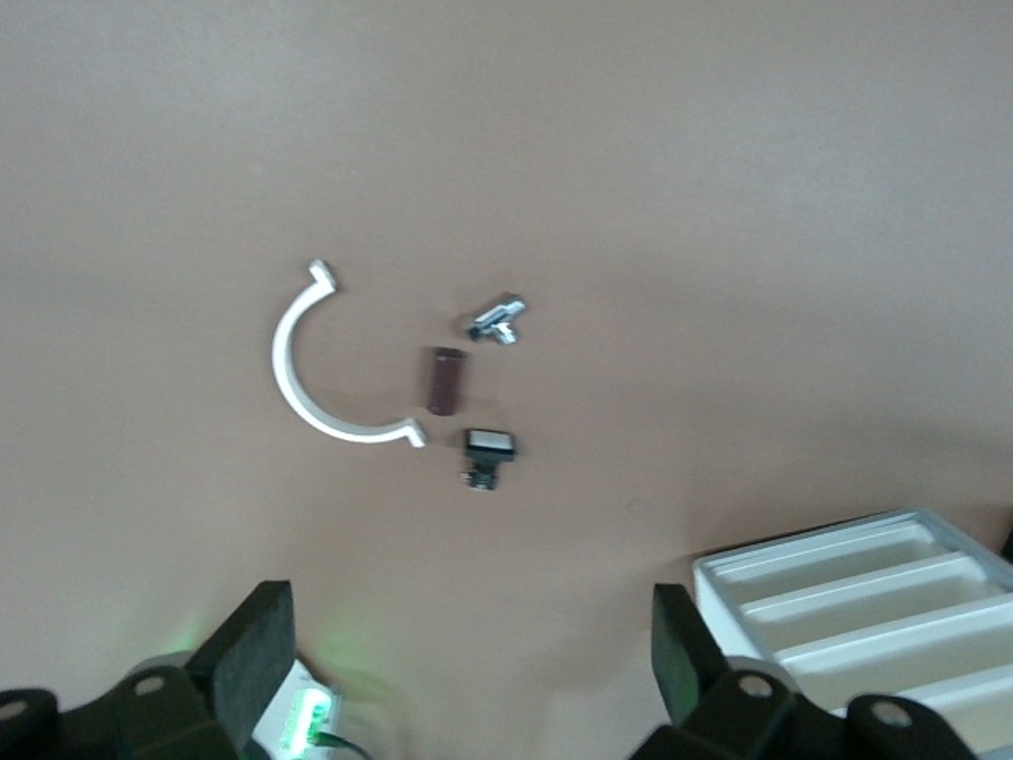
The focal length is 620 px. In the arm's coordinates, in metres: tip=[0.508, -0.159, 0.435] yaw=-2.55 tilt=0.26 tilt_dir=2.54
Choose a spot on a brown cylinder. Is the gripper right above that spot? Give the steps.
Brown cylinder: at (448, 360)
Going straight down, the gripper lands at: (453, 303)
Offset right in the picture ≈ -0.008 m
Offset up in the picture ≈ -0.048 m
Picture right, in the arm's axes = (cos(yaw), sin(yaw)) = (cos(-2.55), sin(-2.55)) = (-0.830, -0.558)
Picture up, in the arm's axes = (-sin(yaw), cos(yaw)) = (0.558, -0.830)
Move = offset right * picture right + offset up * picture up = -0.008 * (-0.830, -0.558) + (-0.048) * (0.558, -0.830) = (-0.020, 0.044) m
Target = tip + move = (0.508, -0.159) + (-0.020, 0.044) = (0.488, -0.115) m
Distance to move = sqrt((-0.020)^2 + 0.044^2) = 0.048 m
Lined up (within 0.02 m)? 0.048 >= 0.02, so no
